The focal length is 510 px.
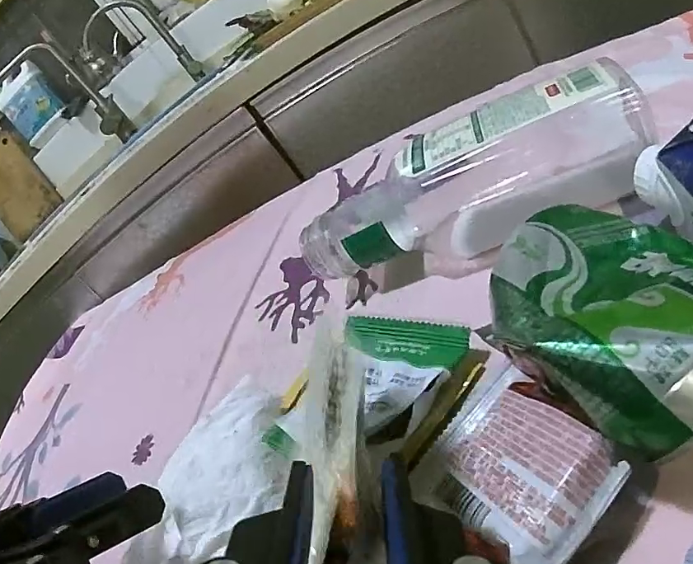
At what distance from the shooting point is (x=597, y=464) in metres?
0.122

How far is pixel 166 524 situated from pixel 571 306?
225mm

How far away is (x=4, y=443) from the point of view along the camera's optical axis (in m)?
0.575

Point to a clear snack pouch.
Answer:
[329,397]

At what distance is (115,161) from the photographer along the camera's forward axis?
0.693 meters

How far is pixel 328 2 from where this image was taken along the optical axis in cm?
63.8

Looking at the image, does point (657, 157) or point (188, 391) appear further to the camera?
point (188, 391)

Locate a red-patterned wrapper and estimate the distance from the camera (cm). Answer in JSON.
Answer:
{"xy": [521, 481], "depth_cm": 13.2}

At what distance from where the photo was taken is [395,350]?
22.0cm

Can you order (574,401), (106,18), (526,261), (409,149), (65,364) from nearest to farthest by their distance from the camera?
(574,401), (526,261), (409,149), (65,364), (106,18)

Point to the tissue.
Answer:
(219, 472)

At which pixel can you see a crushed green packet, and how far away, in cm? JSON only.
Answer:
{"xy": [630, 323], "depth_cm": 11.7}

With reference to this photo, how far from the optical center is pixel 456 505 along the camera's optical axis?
0.472ft

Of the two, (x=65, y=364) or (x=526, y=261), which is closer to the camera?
(x=526, y=261)

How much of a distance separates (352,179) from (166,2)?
0.988m

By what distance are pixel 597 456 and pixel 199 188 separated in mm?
657

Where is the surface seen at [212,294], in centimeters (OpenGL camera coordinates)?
(-12.1, -1.0, -44.8)

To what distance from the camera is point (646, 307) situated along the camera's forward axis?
0.394ft

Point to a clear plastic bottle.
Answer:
(490, 175)

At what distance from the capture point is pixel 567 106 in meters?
0.203

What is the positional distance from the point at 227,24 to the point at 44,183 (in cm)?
61.2

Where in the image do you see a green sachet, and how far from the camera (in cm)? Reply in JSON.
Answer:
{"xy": [399, 367], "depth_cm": 21.2}

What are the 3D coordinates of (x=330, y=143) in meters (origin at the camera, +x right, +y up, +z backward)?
(-0.022, 0.192, -0.683)
